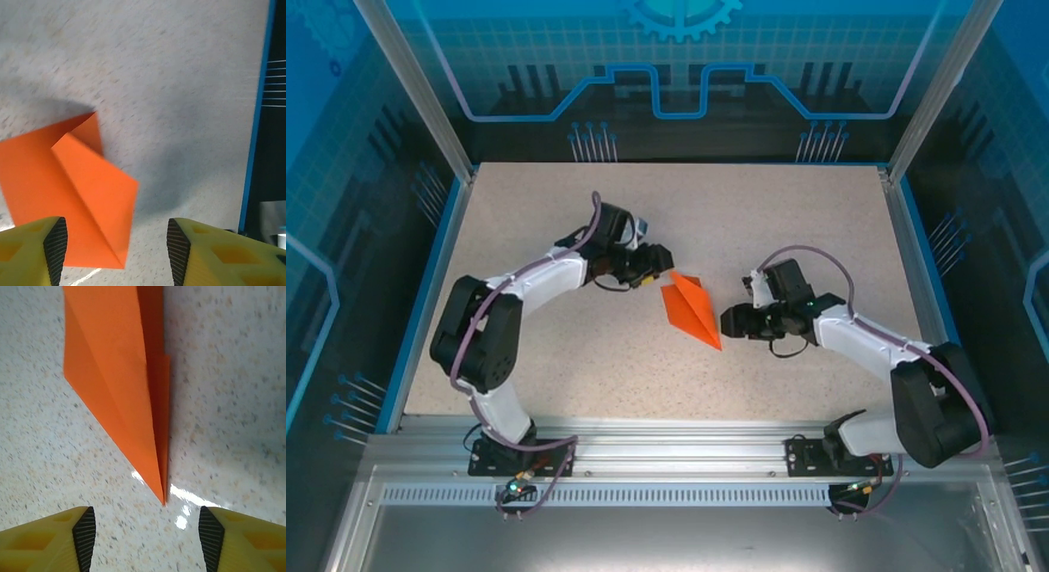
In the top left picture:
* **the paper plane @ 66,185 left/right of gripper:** left
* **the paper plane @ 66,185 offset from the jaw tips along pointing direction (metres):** 0.09
